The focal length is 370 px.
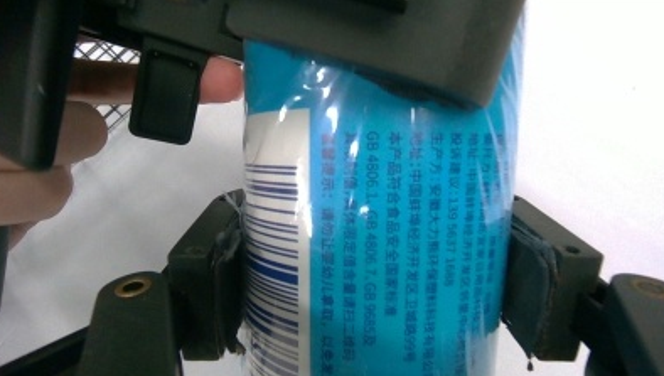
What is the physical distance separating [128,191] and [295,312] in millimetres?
211

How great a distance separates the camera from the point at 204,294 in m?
0.07

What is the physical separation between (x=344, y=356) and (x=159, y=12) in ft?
0.35

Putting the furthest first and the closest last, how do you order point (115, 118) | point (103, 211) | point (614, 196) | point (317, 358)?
point (115, 118) → point (103, 211) → point (614, 196) → point (317, 358)

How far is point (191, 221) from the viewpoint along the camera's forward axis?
0.22 metres

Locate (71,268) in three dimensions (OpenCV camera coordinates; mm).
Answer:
(-158, 49, 220)

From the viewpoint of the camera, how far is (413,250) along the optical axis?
0.200ft

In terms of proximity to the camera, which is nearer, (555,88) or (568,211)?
(568,211)

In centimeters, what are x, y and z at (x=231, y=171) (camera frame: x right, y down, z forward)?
(-6.2, -1.0, 22.6)

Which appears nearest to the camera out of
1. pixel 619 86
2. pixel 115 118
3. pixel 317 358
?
pixel 317 358

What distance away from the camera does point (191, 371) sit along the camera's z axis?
0.19 metres

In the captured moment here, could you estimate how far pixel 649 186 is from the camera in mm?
184

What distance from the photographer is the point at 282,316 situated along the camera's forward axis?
0.212ft

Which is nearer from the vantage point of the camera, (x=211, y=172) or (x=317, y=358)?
(x=317, y=358)

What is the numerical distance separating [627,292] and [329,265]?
0.05 m

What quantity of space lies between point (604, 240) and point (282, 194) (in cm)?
18.5

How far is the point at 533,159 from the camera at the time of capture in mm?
199

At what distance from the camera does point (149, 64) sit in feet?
0.38

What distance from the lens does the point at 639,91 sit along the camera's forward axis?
0.664 feet

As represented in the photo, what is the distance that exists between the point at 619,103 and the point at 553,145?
4.5 cm

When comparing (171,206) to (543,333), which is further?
(171,206)

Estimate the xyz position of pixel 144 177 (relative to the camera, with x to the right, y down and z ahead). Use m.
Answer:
(-0.120, -0.006, 0.235)
